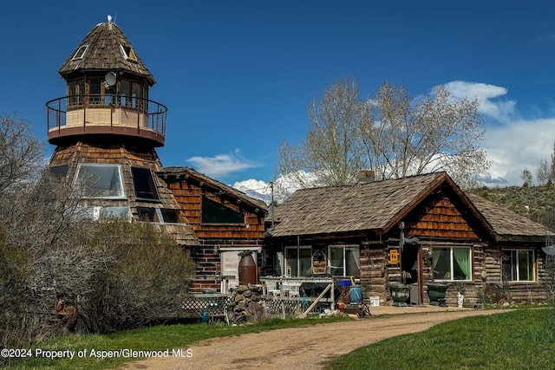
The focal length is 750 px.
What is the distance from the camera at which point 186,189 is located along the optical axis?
30859mm

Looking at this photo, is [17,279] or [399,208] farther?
[399,208]

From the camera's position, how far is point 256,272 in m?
25.3

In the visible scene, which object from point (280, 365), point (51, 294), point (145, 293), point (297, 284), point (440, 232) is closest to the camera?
point (280, 365)

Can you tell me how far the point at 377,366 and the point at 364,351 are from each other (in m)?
1.76

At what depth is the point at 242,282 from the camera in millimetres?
25125

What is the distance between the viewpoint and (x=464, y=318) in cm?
1770

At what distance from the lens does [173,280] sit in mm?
20344

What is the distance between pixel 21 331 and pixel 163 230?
811cm

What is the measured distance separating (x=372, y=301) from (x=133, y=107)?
41.5ft

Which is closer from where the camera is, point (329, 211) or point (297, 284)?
point (297, 284)

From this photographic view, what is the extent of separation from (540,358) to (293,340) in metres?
6.40

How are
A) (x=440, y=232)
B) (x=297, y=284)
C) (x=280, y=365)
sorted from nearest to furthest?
(x=280, y=365)
(x=297, y=284)
(x=440, y=232)

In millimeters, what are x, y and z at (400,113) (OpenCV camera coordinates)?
(7476, -4332, 45844)

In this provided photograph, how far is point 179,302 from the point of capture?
68.6 feet

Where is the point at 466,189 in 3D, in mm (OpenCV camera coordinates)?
(11583, 265, 46000)

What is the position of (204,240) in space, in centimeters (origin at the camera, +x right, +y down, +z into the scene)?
(-297, 225, 3052)

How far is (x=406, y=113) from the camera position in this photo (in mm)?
45938

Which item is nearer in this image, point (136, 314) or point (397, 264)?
point (136, 314)

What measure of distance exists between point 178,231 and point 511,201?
45262 mm

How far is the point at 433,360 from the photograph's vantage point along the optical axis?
12.5 m

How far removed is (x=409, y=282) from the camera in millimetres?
29062

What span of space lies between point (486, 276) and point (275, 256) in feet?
28.7
